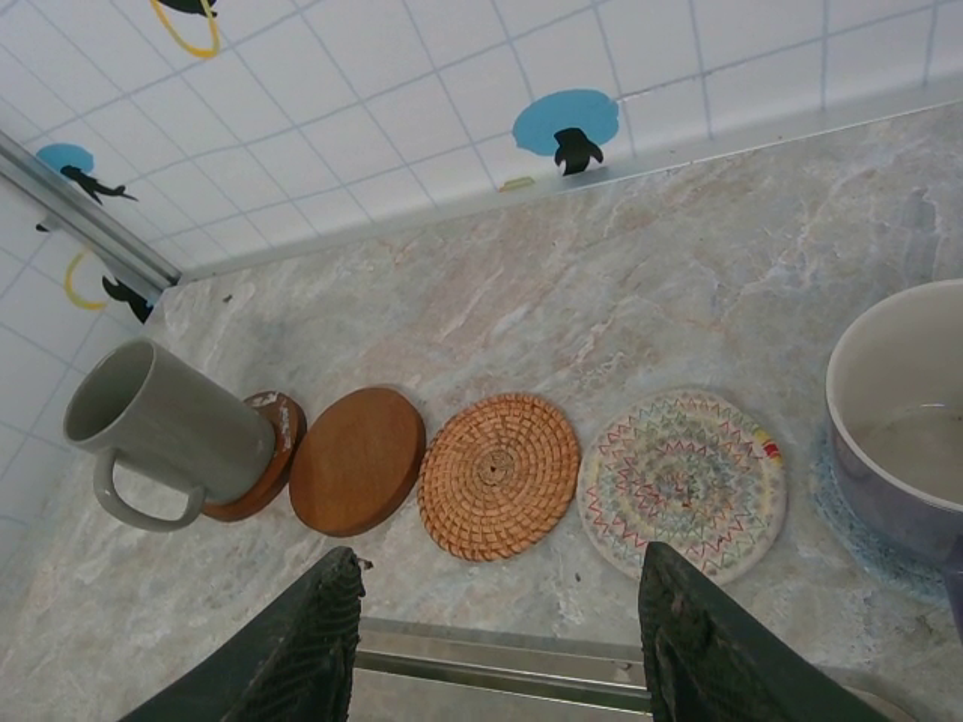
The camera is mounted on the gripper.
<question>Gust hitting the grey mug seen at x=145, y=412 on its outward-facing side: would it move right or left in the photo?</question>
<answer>Right</answer>
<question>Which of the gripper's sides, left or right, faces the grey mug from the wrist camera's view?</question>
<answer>Left</answer>
